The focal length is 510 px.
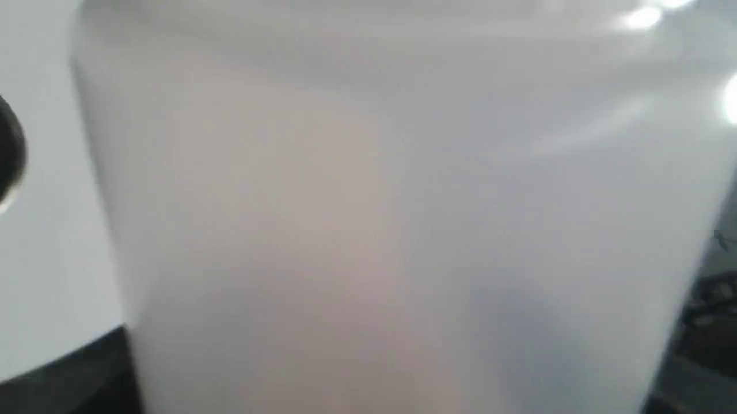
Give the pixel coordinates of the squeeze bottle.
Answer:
[374, 230]

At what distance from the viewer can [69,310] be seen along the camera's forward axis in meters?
0.302

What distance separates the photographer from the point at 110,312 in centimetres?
31.5

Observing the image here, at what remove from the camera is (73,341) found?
0.295 m

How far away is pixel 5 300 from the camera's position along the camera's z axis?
28.3cm
